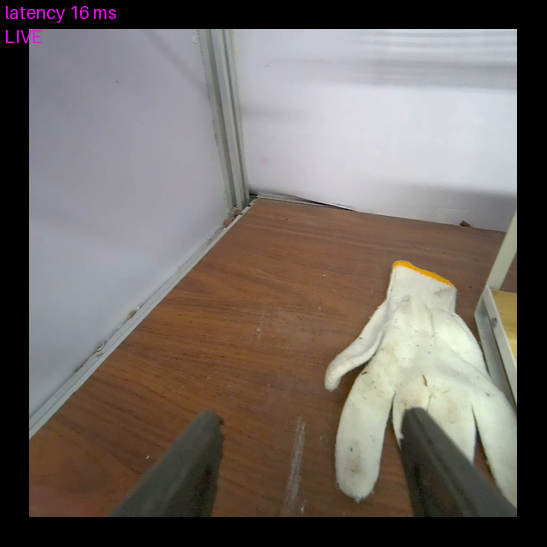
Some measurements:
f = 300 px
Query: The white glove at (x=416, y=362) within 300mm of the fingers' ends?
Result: Yes
